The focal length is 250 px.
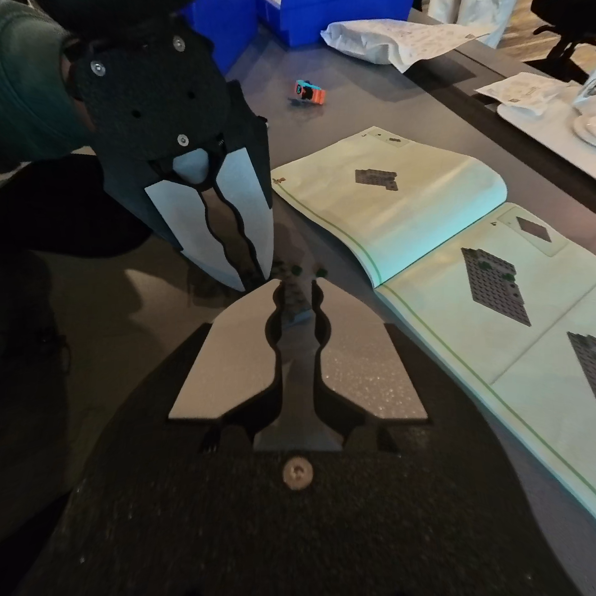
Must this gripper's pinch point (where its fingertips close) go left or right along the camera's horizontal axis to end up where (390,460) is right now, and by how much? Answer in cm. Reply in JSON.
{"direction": "right", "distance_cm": 1.9}

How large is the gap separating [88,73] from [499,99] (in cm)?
47.2

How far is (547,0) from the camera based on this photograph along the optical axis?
137.0 cm

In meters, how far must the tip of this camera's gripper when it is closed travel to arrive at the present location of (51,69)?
0.196

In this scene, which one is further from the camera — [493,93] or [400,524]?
[493,93]

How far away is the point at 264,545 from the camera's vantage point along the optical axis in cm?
4.1

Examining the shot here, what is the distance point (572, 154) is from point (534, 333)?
25.8 centimetres

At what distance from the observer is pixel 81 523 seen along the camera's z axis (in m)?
0.046

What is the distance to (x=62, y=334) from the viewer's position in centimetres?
19.9

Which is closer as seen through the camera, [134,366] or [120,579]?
[120,579]

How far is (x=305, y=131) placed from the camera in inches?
13.13

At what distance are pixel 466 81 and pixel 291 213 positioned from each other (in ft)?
1.275

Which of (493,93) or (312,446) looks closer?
(312,446)

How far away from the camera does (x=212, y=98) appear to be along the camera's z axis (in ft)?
0.457

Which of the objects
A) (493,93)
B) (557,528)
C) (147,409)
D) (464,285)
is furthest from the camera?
(493,93)

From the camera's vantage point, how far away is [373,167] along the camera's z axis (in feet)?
0.906

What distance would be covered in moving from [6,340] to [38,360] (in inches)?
1.48

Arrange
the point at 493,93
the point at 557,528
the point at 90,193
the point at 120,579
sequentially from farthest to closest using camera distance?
the point at 493,93 > the point at 90,193 > the point at 557,528 > the point at 120,579

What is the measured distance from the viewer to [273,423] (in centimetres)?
16.3

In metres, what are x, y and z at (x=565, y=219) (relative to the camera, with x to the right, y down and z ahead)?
(0.258, -0.076, 0.241)

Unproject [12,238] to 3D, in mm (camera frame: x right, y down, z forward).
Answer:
(-276, -58, 242)

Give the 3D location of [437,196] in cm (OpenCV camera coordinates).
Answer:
(12.9, -9.4, 23.1)

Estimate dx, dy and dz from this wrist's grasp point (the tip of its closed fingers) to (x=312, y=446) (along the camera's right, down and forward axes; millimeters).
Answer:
(9, 101, 12)

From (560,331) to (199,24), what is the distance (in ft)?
1.702

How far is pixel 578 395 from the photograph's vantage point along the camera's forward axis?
163 mm

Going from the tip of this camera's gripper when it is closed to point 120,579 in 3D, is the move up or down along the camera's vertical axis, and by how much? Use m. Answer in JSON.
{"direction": "down", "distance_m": 0.051}

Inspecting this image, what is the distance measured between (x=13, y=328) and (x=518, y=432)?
0.373 m
